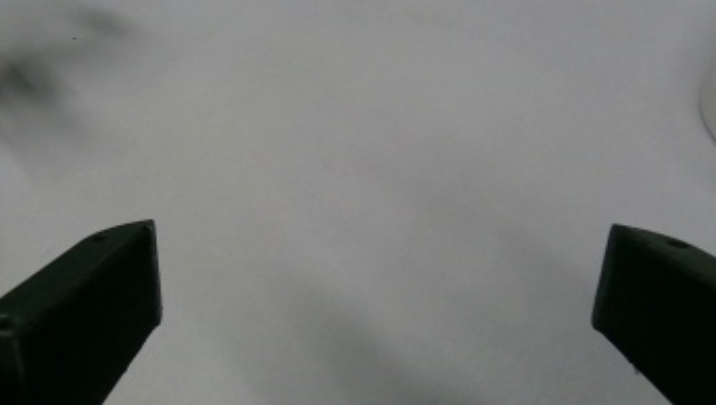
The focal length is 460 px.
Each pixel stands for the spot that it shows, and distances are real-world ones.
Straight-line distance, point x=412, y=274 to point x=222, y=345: 7.7 cm.
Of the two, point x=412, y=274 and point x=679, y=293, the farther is point x=412, y=274.
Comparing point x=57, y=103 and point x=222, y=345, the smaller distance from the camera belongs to point x=222, y=345.
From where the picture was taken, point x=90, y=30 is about 35.4 cm away.
